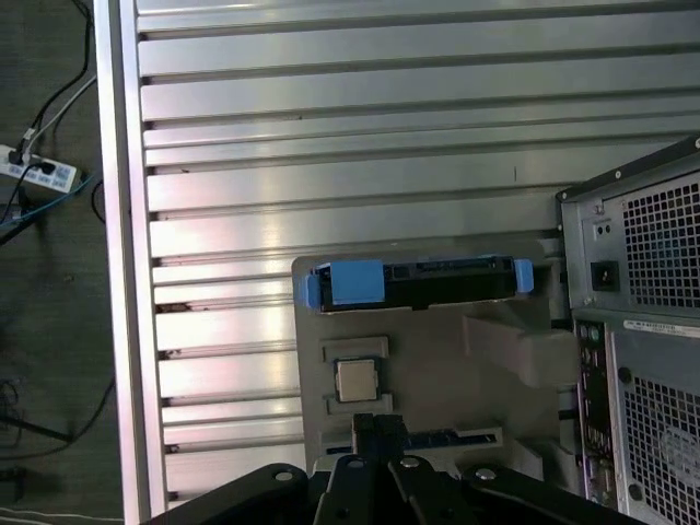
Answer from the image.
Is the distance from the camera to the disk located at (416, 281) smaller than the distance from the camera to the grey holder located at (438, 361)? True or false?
True.
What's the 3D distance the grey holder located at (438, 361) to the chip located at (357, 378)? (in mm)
Just about 71 millimeters.
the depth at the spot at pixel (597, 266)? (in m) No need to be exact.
Estimated at 0.35 meters.
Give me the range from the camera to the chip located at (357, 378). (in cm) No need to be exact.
Roughly 35 centimeters.
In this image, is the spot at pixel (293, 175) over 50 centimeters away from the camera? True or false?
False.
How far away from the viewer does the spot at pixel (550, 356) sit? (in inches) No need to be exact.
Somewhere near 9 inches.
